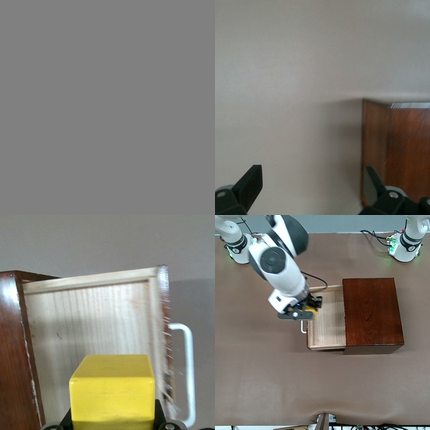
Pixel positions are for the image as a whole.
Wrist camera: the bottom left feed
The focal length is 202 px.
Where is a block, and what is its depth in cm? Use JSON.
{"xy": [112, 392], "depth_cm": 11.6}
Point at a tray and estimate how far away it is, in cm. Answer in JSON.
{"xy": [92, 319], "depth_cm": 26.6}
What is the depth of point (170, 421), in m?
0.13
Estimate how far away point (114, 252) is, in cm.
41.1
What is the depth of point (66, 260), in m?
0.43
